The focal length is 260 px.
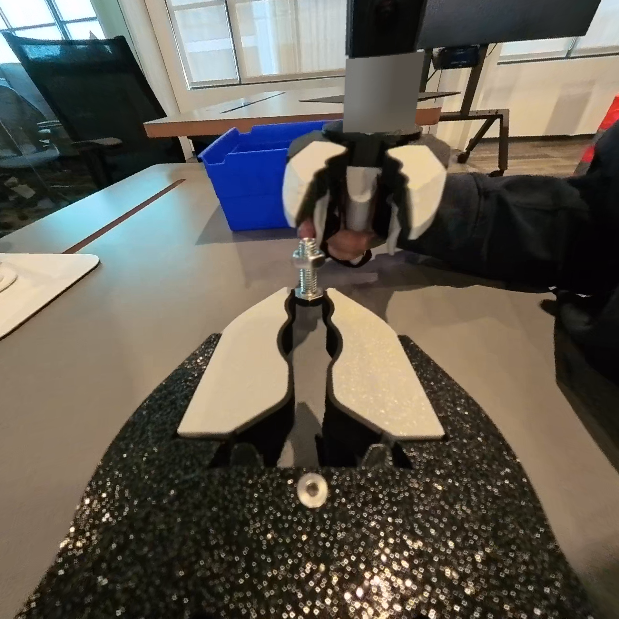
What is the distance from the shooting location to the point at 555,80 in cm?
283.2

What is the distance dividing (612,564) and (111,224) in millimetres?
624

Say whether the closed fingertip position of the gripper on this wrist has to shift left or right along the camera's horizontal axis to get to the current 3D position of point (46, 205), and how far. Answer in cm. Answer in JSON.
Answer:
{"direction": "left", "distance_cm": 257.7}

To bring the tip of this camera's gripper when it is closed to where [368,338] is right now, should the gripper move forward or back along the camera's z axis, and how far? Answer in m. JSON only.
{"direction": "back", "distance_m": 0.050}

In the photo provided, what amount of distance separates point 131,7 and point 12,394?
4.601 meters

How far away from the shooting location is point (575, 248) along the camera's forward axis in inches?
8.93

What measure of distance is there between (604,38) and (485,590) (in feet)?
15.647

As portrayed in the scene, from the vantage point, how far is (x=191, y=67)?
3.308 meters

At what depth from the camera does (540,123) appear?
3093mm

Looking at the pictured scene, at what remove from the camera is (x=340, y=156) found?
0.520 ft

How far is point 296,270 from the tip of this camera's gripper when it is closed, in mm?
166

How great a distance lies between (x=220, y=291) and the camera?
0.924ft

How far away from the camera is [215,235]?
1.268 ft

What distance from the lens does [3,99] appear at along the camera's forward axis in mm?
2300

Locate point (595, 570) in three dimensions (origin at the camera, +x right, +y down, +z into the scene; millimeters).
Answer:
(126, 115, 115)

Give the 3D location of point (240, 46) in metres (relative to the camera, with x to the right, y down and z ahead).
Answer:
(-0.831, -3.145, 3.107)

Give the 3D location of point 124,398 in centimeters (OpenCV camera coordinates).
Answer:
(-13.7, 6.6, 19.3)

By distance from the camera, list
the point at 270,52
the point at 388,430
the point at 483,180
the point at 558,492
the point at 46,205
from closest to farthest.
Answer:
the point at 388,430 → the point at 558,492 → the point at 483,180 → the point at 46,205 → the point at 270,52

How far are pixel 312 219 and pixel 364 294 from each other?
11.7 cm

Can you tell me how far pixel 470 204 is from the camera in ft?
0.776

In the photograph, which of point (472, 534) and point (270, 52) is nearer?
point (472, 534)

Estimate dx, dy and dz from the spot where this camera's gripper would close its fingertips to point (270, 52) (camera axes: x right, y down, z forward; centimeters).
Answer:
(-46.8, -305.9, 295.8)

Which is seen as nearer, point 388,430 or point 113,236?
point 388,430

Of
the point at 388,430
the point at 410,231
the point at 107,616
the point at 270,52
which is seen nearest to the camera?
the point at 107,616

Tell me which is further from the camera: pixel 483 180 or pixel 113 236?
pixel 113 236

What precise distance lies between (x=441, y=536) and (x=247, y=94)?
4.409 m

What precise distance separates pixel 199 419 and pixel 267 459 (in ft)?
0.358
